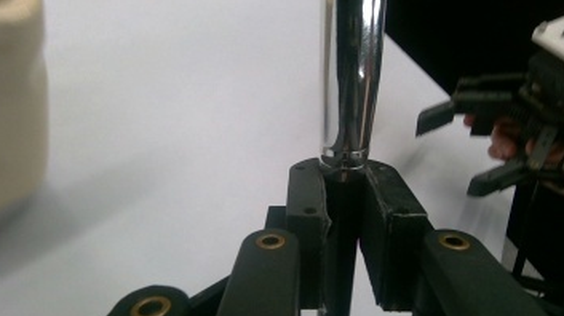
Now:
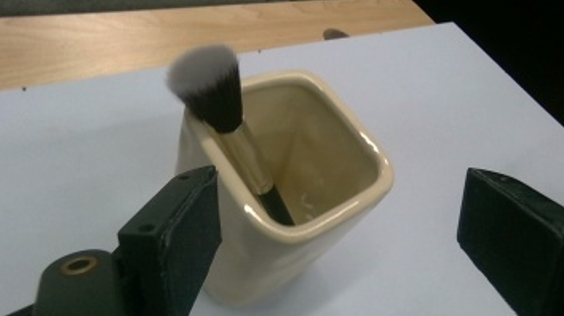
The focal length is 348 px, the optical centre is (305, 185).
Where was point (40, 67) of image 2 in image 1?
out of view
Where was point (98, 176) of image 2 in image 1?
out of view
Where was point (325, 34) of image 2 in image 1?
out of view
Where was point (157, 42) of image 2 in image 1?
out of view
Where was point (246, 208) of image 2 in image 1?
out of view
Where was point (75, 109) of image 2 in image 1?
out of view
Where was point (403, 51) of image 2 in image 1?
out of view
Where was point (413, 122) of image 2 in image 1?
[227, 26]
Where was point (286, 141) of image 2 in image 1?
out of view
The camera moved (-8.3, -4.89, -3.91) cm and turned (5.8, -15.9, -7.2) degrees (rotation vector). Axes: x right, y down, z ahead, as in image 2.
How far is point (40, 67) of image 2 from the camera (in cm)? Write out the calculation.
In image 1: out of view, so can't triangulate
Estimated depth ≈ 27.8 cm
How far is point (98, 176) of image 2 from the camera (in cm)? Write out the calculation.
In image 1: out of view, so can't triangulate
Estimated depth ≈ 22.8 cm
